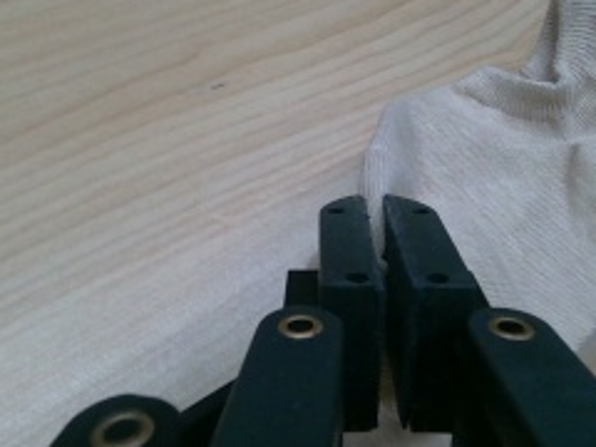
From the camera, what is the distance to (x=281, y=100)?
21.1cm

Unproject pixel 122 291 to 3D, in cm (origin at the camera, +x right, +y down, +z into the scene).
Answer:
(-5.1, 2.0, 15.9)

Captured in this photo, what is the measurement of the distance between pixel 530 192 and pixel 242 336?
9.1 centimetres

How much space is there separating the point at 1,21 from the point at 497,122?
201mm

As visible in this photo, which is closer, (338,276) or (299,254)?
(338,276)

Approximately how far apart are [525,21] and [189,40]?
162 millimetres

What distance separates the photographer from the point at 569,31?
0.532 ft

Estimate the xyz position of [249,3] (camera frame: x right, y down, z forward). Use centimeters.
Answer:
(-2.2, -10.1, 24.7)

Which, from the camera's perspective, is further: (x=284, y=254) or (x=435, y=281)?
(x=284, y=254)

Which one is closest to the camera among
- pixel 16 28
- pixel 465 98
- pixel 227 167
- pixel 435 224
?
pixel 435 224

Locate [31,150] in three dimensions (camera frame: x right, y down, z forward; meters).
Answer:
(-0.091, -0.025, 0.186)

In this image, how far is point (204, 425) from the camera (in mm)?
66

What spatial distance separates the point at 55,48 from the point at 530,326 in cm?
21.1

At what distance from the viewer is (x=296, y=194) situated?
184mm

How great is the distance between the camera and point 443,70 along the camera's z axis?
23.0cm

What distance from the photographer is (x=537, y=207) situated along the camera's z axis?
0.15m

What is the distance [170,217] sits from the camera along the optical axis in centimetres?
17.5

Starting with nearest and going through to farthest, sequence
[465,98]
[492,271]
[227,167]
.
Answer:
[492,271]
[465,98]
[227,167]

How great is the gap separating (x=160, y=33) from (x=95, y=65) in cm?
3.2

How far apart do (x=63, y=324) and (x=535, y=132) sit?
149 mm

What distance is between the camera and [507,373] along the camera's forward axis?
6.2cm

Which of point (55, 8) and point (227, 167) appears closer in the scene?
point (227, 167)

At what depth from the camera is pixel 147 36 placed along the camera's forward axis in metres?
0.23
